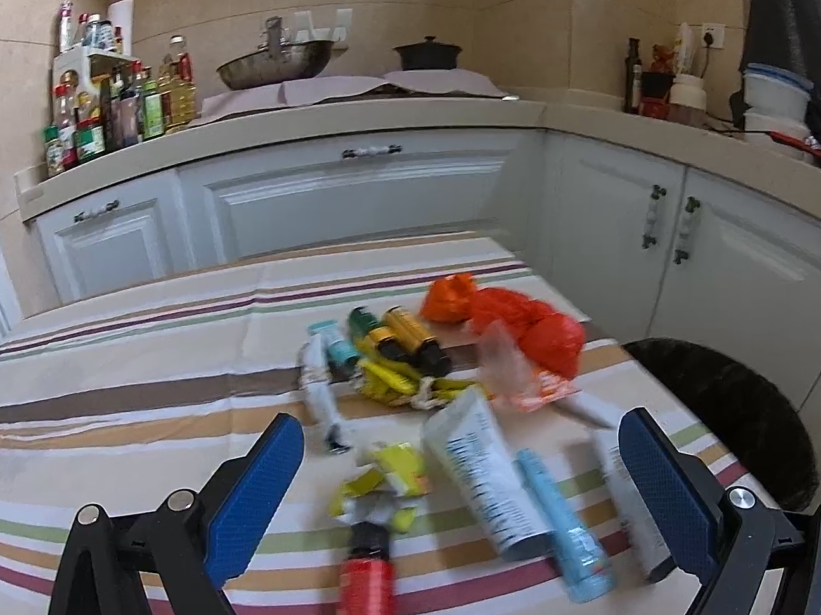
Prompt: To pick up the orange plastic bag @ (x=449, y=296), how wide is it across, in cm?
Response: 3.8

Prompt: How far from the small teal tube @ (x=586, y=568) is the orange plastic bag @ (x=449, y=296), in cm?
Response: 21.6

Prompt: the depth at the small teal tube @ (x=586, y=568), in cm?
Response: 14.0

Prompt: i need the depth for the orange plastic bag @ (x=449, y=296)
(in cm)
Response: 30.3

